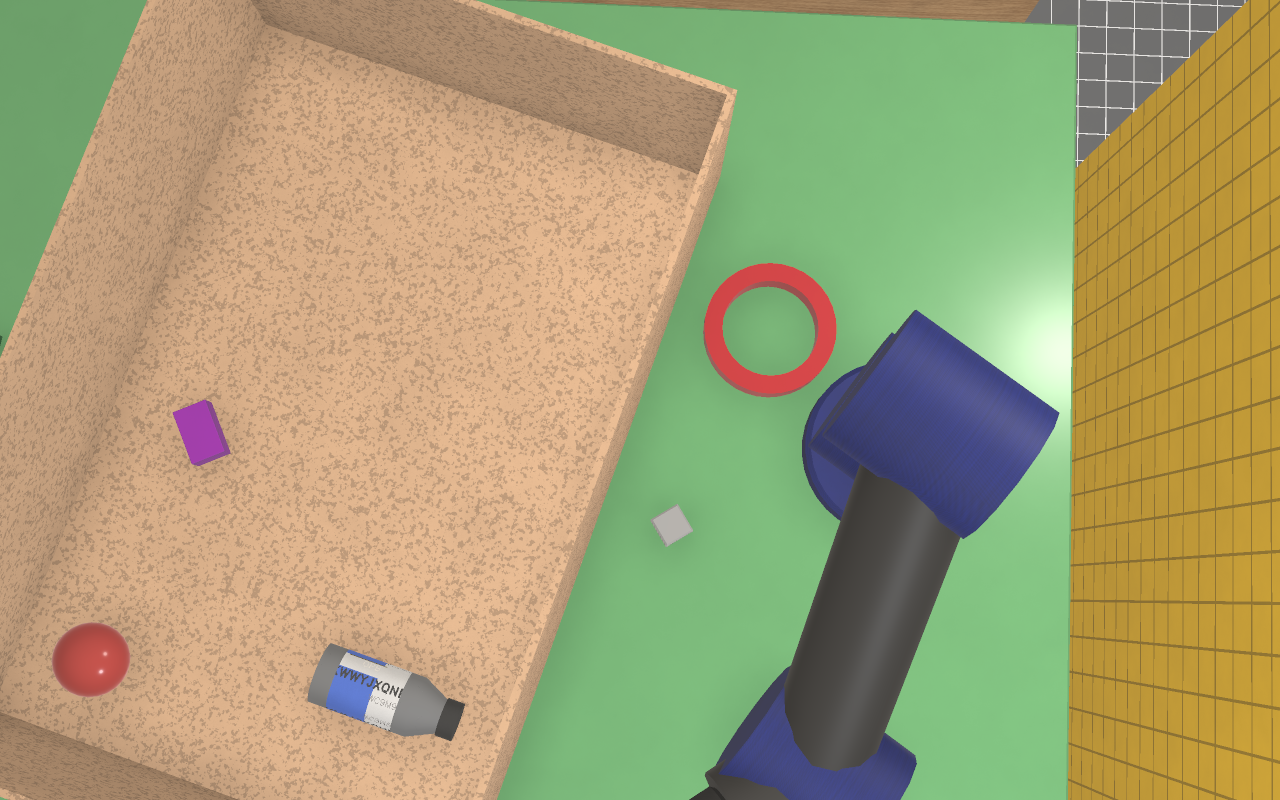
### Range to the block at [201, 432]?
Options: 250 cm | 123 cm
123 cm

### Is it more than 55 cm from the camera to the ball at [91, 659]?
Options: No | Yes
Yes

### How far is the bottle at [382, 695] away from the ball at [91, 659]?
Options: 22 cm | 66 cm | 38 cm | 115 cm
22 cm

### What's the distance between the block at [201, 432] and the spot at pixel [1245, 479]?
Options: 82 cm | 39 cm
82 cm

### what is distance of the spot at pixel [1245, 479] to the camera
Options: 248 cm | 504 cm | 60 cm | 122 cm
122 cm

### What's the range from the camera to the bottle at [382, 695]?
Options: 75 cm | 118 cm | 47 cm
118 cm

